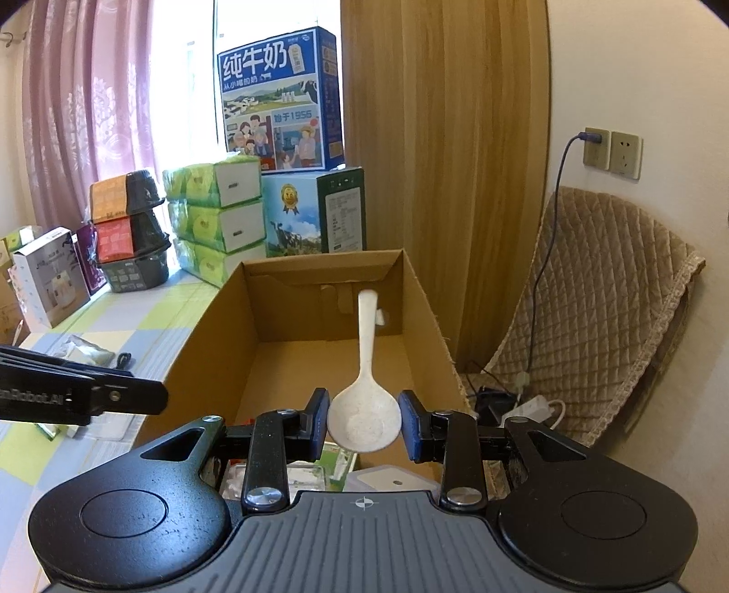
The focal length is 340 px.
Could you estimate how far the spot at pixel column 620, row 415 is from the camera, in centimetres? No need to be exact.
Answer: 51
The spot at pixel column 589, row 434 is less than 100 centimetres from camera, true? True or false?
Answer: true
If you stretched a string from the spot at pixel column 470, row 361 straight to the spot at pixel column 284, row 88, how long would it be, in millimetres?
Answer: 877
